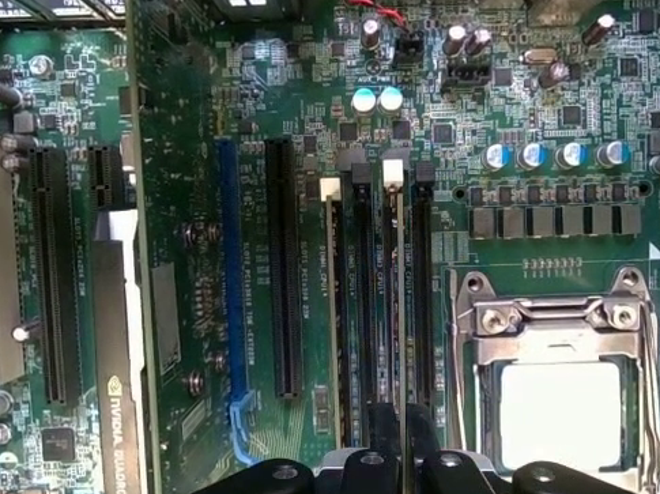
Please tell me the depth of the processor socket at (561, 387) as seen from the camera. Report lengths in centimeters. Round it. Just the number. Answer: 18
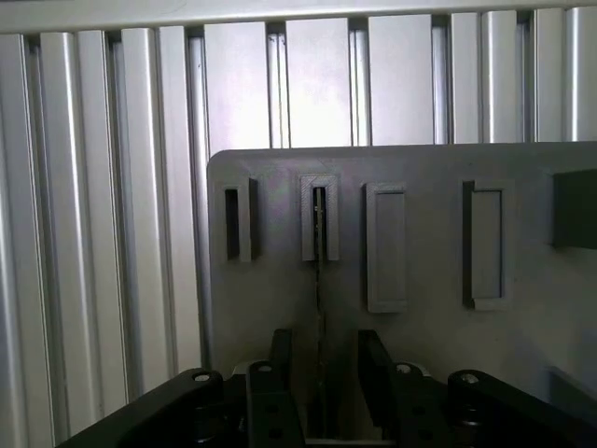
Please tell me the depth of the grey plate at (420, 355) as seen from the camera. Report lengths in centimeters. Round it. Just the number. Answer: 17
